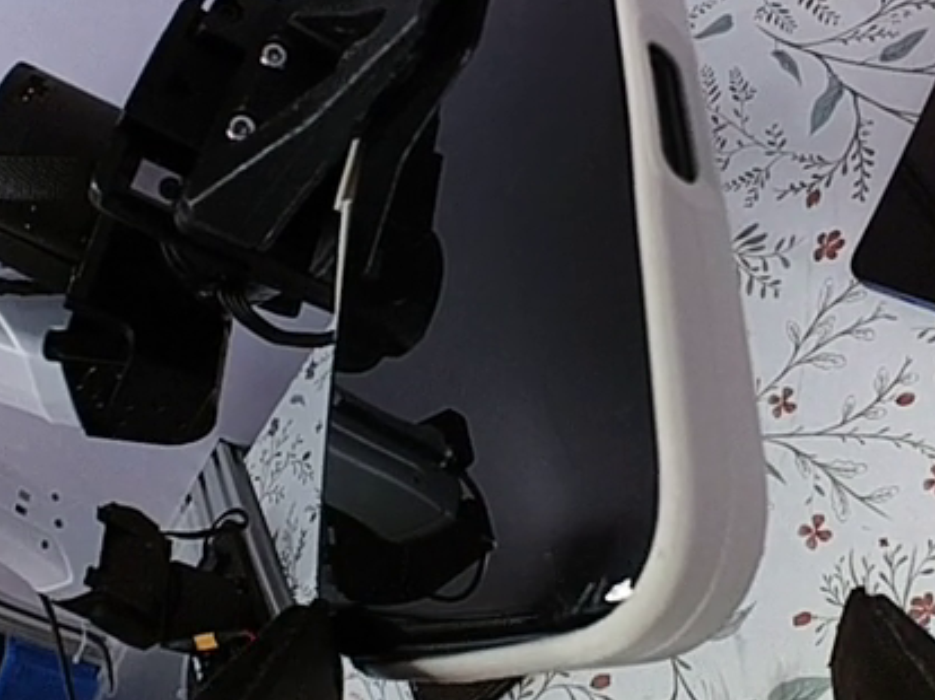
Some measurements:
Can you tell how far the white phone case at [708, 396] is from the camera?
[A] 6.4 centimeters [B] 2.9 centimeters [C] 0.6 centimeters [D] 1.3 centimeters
[A] 6.4 centimeters
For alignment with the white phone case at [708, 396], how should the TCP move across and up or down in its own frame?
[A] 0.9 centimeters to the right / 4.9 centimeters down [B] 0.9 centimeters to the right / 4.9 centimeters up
[B] 0.9 centimeters to the right / 4.9 centimeters up
